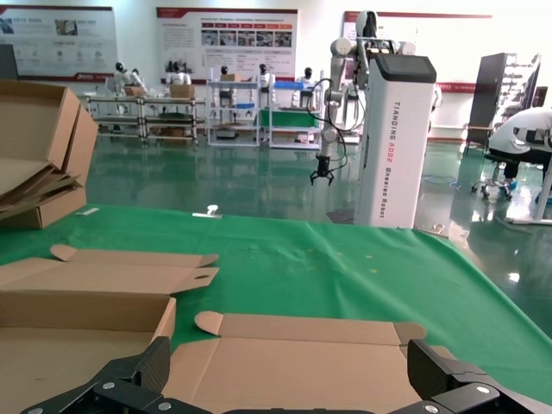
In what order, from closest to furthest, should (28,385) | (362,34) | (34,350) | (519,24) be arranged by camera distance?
(28,385)
(34,350)
(362,34)
(519,24)

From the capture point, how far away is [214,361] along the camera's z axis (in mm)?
388

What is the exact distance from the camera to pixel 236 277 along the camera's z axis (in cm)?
58.1

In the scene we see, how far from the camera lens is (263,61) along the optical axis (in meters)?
5.916

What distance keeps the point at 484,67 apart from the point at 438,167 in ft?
4.774

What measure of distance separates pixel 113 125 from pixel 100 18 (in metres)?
1.789

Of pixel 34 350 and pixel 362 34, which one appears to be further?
pixel 362 34

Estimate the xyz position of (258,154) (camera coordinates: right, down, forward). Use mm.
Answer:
(-306, -851, 5354)

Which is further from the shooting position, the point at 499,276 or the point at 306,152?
the point at 306,152

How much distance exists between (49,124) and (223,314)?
0.607 meters

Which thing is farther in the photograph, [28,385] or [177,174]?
[177,174]

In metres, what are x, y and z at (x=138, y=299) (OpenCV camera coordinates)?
(-0.179, 0.117, 0.433)

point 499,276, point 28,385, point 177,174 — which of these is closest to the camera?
point 28,385

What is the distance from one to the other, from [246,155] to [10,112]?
178.74 inches

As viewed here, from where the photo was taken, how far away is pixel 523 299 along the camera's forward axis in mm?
1830

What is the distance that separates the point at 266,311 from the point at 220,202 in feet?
9.148

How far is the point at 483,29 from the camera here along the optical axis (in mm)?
5204

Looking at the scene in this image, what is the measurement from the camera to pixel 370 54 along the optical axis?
174.2cm

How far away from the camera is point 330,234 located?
774mm

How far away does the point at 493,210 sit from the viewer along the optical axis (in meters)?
3.145

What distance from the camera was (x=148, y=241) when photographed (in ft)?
2.307

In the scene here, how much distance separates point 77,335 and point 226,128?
5.779 metres

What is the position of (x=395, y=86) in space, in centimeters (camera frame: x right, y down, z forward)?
(51.9, -53.8, 148.1)
